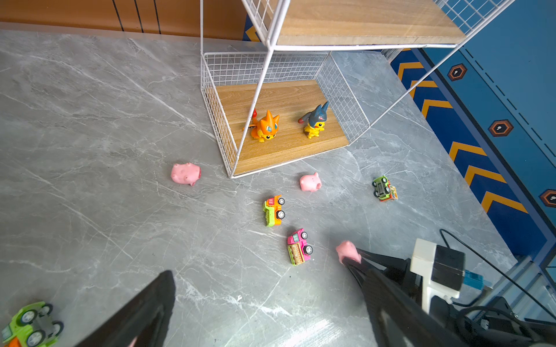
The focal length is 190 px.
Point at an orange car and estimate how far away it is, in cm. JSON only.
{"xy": [273, 204], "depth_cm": 33.2}
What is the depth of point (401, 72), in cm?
74.8
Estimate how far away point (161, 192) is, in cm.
30.9
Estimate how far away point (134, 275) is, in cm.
26.0
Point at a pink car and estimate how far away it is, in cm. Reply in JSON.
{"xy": [300, 251], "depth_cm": 31.5}
